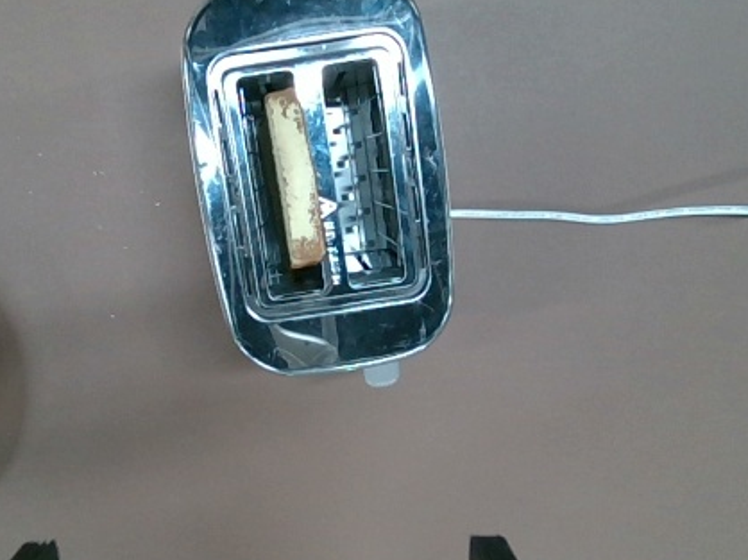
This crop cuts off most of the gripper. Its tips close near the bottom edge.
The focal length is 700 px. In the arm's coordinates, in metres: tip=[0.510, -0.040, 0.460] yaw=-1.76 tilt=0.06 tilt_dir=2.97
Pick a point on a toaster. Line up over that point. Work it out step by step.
Toaster: pixel (308, 8)
Spot straight below the gripper: (289, 312)
Error right in the picture ≈ 0.014 m
Error up in the picture ≈ 0.185 m
Picture right, in the arm's axes = (cos(yaw), sin(yaw)) = (cos(-1.76), sin(-1.76)) = (-0.188, -0.982)
Picture up, in the arm's axes = (-sin(yaw), cos(yaw)) = (0.982, -0.188)
Move = error right × picture right + error up × picture up = 0.014 × (-0.188, -0.982) + 0.185 × (0.982, -0.188) = (0.179, -0.049) m
New position = tip + move = (0.510, -0.040) + (0.179, -0.049) = (0.689, -0.089) m
Length of the move = √(0.179² + (-0.049)²) = 0.186 m
Already lined up (within 0.02 m)? 0.186 ≥ 0.02, so no
